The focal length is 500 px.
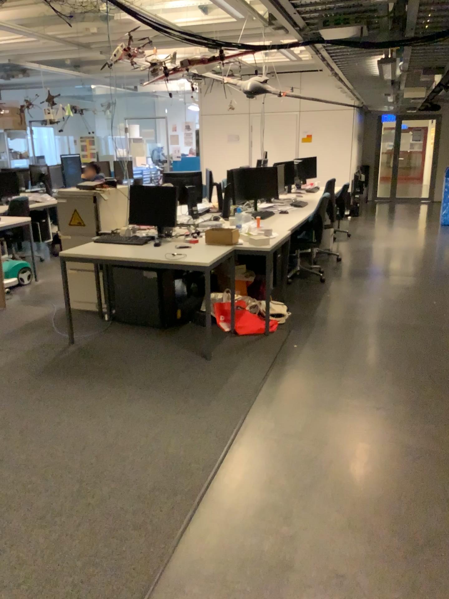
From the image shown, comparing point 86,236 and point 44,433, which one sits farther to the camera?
point 86,236

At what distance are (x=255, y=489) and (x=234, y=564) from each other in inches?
17.0

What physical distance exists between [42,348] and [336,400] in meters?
2.24

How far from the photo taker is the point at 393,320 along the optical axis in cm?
434

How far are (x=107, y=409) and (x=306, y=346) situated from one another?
163 centimetres

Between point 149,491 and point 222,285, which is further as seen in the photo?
point 222,285

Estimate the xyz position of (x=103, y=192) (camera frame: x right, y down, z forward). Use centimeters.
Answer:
(-110, -92, 455)

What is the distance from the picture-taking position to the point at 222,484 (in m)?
2.30

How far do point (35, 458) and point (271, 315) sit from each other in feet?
7.35

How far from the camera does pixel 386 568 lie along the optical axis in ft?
6.01

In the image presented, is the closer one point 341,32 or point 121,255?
point 341,32

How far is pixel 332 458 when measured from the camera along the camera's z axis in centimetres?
247

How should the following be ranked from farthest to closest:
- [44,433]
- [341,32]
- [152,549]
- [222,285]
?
1. [222,285]
2. [341,32]
3. [44,433]
4. [152,549]

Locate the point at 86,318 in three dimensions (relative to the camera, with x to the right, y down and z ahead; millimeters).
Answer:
(-1227, 227, 4492)

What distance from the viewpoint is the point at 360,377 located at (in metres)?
3.32

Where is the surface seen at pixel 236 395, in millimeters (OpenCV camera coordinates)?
(79, 636, 3113)

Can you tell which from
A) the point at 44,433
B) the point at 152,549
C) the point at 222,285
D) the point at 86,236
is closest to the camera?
the point at 152,549

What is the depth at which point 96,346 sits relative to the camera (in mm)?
3877

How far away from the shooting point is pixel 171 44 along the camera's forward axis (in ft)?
11.9

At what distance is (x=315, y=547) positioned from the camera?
1.93 m

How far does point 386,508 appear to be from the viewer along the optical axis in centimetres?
213

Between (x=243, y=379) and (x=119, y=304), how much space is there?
1.53 meters

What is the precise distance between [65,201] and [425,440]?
11.3ft
